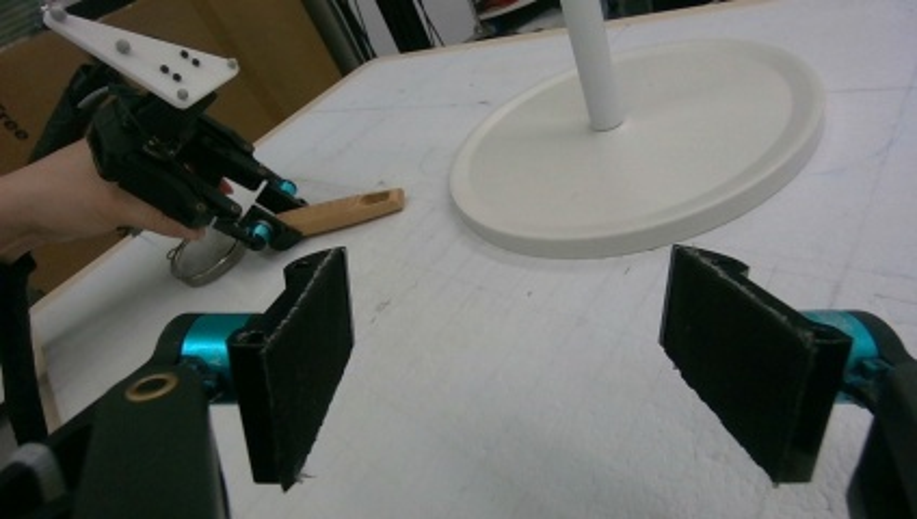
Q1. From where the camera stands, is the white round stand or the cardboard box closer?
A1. The white round stand

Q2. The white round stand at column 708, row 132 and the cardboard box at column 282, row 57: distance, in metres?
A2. 2.059 m

